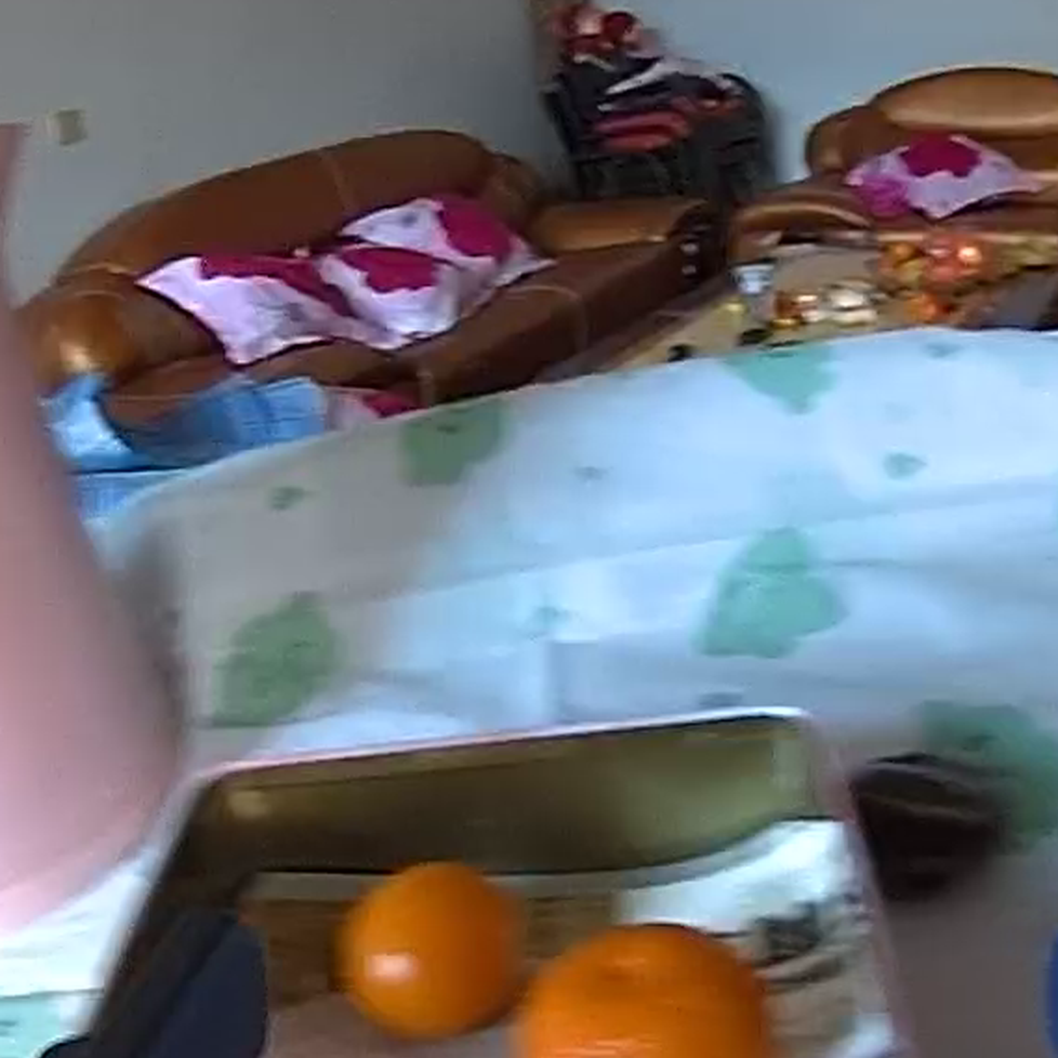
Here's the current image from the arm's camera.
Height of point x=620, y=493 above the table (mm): 29
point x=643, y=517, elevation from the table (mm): 23
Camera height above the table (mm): 186
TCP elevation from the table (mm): 94
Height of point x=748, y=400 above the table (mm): 50
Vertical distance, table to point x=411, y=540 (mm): 28
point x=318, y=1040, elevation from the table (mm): 0
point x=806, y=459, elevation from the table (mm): 30
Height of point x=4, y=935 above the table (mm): 0
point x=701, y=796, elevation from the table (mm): 23
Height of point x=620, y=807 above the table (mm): 22
